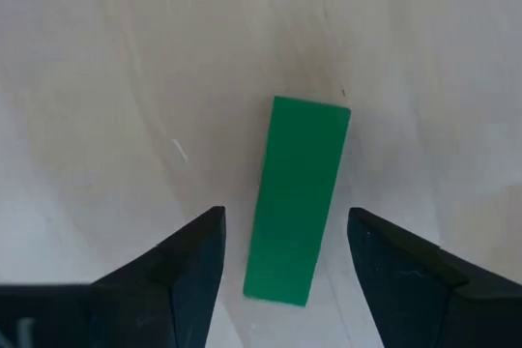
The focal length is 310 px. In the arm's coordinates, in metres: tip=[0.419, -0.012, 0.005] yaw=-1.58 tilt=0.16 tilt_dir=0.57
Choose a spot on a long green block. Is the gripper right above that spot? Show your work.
Long green block: at (299, 198)
Going straight down, the gripper lands at: (287, 222)
Error right in the picture ≈ 0.003 m
Error up in the picture ≈ 0.009 m
Picture right, in the arm's axes = (cos(yaw), sin(yaw)) = (cos(-1.58), sin(-1.58)) = (-0.009, -1.000)
Picture up, in the arm's axes = (-sin(yaw), cos(yaw)) = (1.000, -0.009)
Move = error right · picture right + error up · picture up = 0.003 · (-0.009, -1.000) + 0.009 · (1.000, -0.009) = (0.009, -0.003) m
Target = tip + move = (0.419, -0.012) + (0.009, -0.003) = (0.428, -0.015) m
Length of the move = √(0.009² + (-0.003)²) = 0.009 m
Lined up (within 0.02 m)? 0.009 < 0.02, so yes
